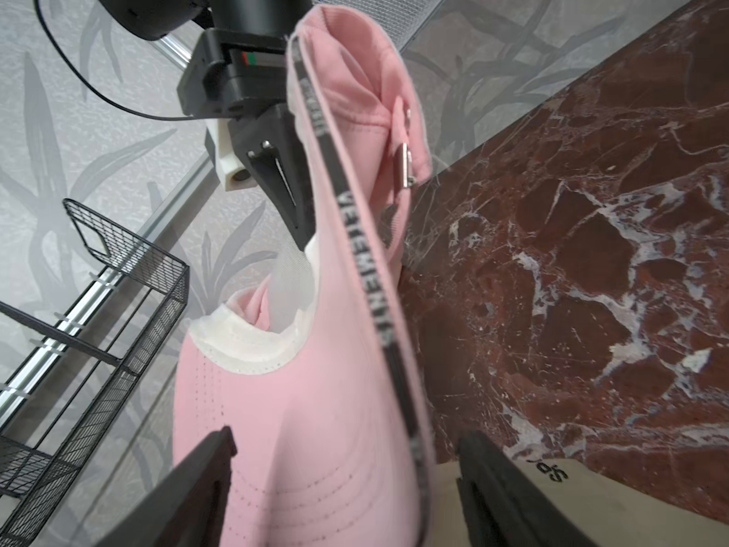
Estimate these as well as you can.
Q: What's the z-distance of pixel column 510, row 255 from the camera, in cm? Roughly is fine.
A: Pixel column 510, row 255 sits 37 cm from the camera.
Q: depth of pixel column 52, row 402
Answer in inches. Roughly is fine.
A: From where the picture was taken, pixel column 52, row 402 is about 17 in away.
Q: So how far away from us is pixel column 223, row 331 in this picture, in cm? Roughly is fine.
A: From the viewpoint of this photo, pixel column 223, row 331 is 19 cm away.
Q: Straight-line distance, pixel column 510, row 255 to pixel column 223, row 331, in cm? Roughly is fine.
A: Pixel column 223, row 331 lies at a distance from pixel column 510, row 255 of about 32 cm.
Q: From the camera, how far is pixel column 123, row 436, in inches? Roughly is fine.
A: In this image, the depth of pixel column 123, row 436 is roughly 18 in.
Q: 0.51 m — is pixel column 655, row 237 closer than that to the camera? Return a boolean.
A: True
